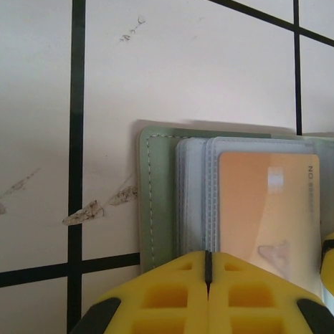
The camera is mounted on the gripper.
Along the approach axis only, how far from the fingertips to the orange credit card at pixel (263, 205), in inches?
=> 0.8 inches.
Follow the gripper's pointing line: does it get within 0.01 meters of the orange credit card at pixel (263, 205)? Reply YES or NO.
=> NO
